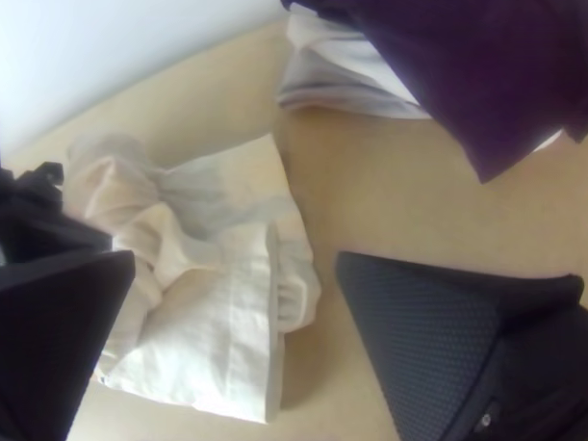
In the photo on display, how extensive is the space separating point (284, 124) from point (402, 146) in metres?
0.120

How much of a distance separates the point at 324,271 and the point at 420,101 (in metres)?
0.141

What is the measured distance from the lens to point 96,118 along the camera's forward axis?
0.456 metres

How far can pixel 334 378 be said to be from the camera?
21.7 cm

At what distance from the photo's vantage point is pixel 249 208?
28.6cm

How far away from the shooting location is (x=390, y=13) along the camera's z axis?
182 mm

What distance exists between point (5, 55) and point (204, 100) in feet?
2.096

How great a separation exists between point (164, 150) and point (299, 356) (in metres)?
0.276

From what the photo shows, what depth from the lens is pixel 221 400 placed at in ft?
0.723

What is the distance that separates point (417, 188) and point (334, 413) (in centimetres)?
17.9

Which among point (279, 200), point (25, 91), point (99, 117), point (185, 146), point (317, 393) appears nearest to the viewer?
point (317, 393)

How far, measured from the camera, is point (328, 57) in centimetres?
26.6

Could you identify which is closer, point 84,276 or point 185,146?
point 84,276

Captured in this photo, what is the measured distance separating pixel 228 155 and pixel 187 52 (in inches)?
17.60

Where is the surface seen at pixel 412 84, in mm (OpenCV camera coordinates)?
(83, -87, 199)

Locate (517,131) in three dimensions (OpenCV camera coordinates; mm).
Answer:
(133, -45, 155)

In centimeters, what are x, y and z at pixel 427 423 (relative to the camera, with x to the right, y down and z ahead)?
(3.4, 4.9, 6.3)

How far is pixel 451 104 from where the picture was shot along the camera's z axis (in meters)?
0.183

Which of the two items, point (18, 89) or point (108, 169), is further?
point (18, 89)

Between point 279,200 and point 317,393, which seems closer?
point 317,393

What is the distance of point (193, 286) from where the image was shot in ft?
0.770

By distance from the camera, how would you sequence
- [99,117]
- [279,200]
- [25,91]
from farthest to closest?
1. [25,91]
2. [99,117]
3. [279,200]

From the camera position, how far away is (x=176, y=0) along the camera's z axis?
0.493 metres
